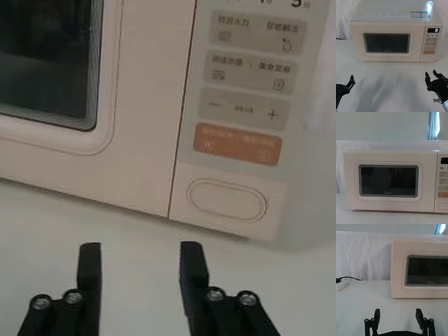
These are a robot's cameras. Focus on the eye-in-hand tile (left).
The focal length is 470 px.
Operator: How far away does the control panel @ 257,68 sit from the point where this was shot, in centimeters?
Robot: Roughly 30.2 centimeters.
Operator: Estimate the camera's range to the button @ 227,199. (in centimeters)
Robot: Approximately 34.1 centimeters.
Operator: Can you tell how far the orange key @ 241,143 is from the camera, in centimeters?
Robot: 32.3 centimeters from the camera.
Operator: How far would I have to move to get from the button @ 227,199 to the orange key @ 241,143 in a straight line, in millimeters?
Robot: 46 millimeters or so.
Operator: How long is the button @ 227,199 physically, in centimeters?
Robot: I'd put the button @ 227,199 at 5.6 centimeters.
